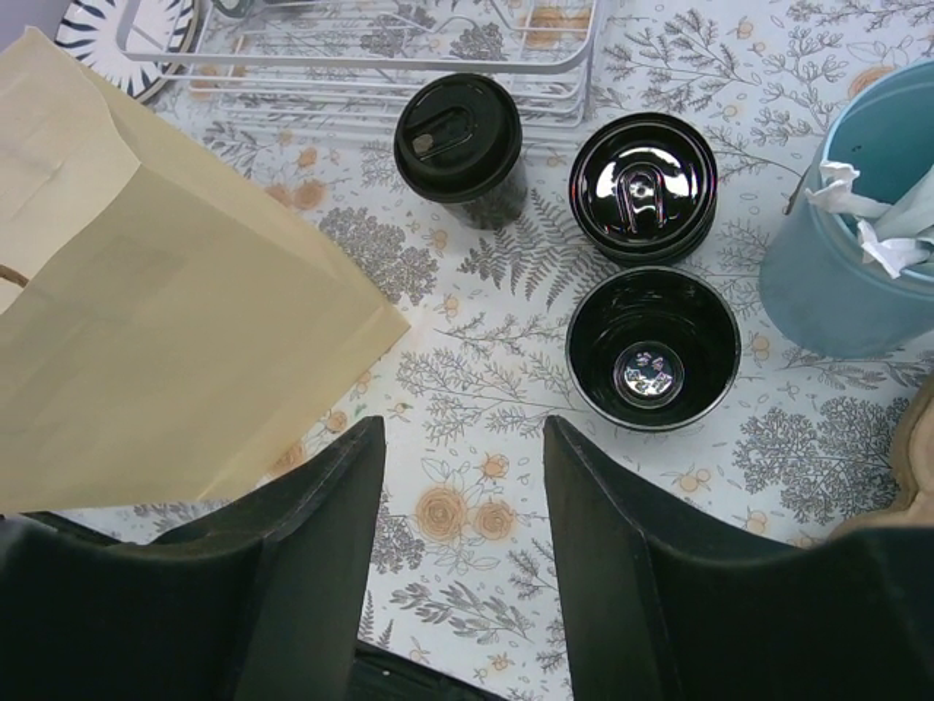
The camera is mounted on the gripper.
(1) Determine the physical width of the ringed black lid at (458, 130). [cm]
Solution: The breadth of the ringed black lid at (458, 130) is about 8.3 centimetres.
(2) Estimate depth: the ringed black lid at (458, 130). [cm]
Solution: Looking through the camera, the ringed black lid at (458, 130) is about 36.9 centimetres away.
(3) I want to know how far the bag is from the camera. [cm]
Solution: The z-distance from the camera to the bag is 29.9 centimetres.
